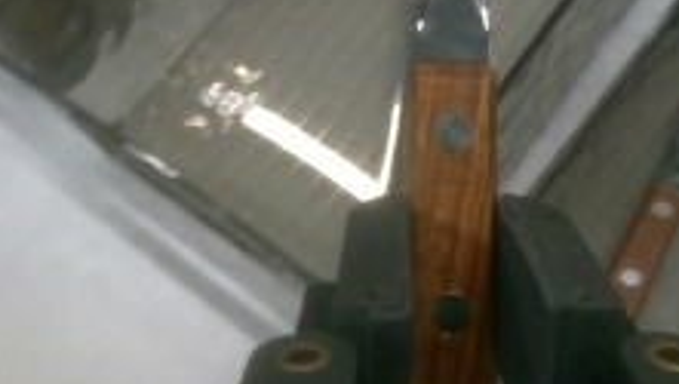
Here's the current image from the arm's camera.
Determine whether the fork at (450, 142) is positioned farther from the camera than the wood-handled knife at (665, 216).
no
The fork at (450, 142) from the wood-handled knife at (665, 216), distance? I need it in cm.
17.0
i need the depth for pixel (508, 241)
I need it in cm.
8.1
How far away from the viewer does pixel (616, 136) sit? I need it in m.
0.244
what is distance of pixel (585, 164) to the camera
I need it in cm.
24.2
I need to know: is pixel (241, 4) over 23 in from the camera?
no
